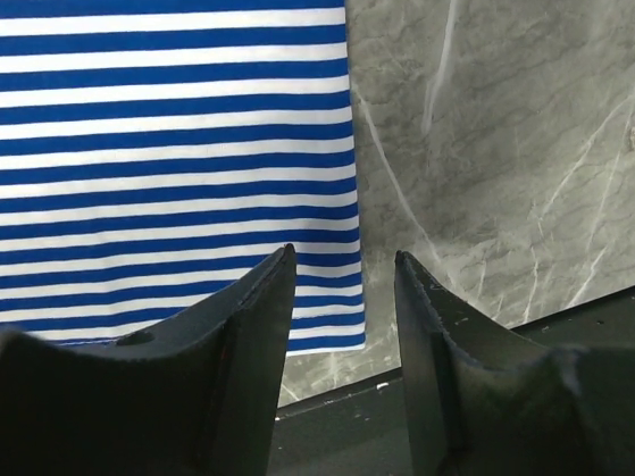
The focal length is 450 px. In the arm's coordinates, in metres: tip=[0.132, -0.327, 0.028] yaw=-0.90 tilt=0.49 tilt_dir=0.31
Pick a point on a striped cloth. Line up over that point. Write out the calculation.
Striped cloth: at (177, 132)
Going straight down, the gripper lands at: (337, 233)
Error right in the image ≈ -0.051 m
Error up in the image ≈ 0.040 m
Image right, in the arm's axes = (cos(yaw), sin(yaw)) = (cos(-0.90), sin(-0.90)) = (0.622, -0.783)
Image up, in the arm's axes = (-sin(yaw), cos(yaw)) = (0.783, 0.622)
Move = error right · image right + error up · image up = -0.051 · (0.622, -0.783) + 0.040 · (0.783, 0.622) = (0.000, 0.065) m
New position = tip + move = (0.132, -0.327) + (0.000, 0.065) = (0.132, -0.262) m
Length of the move = √(0.000² + 0.065²) = 0.065 m
Lined up to begin with (within 0.02 m)? 0.065 ≥ 0.02, so no
